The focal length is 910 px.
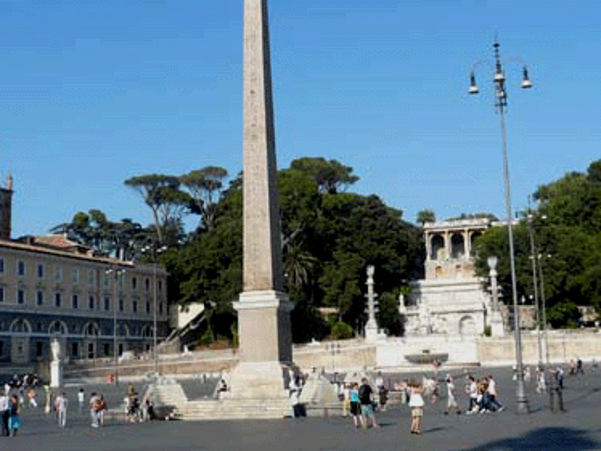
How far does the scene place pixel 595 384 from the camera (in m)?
35.0

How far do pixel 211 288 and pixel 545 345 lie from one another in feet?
101

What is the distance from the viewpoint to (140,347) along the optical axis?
252ft

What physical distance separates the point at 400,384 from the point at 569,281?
34.2 m

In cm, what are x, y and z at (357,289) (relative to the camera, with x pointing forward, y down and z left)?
(7267, 518, -459)

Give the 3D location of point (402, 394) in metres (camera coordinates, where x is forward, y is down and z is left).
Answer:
(32.09, 6.02, -3.64)

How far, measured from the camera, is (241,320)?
26.1 metres

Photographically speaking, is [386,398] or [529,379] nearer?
[386,398]

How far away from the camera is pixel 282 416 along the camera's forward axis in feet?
80.2

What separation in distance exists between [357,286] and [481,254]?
41.3 feet

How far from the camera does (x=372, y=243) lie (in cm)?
7783

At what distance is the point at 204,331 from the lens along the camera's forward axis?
7618cm

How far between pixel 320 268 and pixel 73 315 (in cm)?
1986

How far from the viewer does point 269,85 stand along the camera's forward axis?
1064 inches

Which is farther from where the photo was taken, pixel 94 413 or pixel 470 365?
pixel 470 365

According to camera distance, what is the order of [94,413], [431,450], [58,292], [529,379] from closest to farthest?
[431,450]
[94,413]
[529,379]
[58,292]

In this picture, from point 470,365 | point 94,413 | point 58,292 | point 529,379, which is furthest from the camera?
point 58,292

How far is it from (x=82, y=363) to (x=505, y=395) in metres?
37.8

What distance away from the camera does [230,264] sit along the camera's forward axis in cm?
6953

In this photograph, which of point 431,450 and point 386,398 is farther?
point 386,398

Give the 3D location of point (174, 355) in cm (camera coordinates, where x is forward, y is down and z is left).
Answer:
(6398, 918, 887)

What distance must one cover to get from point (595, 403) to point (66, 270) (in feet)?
173

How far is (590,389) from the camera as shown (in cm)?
3200
